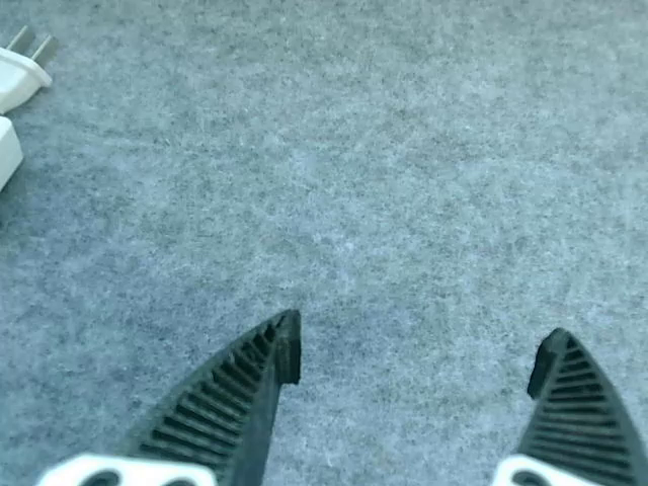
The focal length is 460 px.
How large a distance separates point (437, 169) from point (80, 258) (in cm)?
14.1

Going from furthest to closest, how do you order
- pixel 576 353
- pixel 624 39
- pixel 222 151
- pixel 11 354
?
pixel 624 39 > pixel 222 151 > pixel 11 354 > pixel 576 353

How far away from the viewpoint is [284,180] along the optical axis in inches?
7.16

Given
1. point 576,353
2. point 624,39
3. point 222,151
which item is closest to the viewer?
point 576,353

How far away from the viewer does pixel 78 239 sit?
0.168 meters

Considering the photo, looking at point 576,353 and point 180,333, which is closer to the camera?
point 576,353

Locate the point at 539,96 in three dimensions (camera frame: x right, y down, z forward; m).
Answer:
(0.092, -0.067, 0.209)

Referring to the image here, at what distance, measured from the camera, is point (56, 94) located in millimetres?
190

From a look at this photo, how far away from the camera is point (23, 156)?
0.178 m

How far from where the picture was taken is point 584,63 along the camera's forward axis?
218 millimetres

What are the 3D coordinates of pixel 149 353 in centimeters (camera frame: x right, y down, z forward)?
(-6.4, 3.7, 15.6)

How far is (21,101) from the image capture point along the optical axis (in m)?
0.186

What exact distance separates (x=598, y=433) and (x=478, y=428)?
0.252ft

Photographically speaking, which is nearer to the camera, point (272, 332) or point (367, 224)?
point (272, 332)

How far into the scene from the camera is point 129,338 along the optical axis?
0.157 m

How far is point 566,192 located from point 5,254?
218 mm

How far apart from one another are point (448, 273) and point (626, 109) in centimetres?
12.2

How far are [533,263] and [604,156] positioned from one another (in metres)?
0.065

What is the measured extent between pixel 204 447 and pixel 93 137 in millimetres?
150

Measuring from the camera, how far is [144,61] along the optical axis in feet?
0.652

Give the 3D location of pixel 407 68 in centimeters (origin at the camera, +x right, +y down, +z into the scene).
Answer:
(3.2, -8.0, 20.8)

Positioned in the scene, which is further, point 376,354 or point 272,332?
point 376,354

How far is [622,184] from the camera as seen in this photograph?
0.640ft
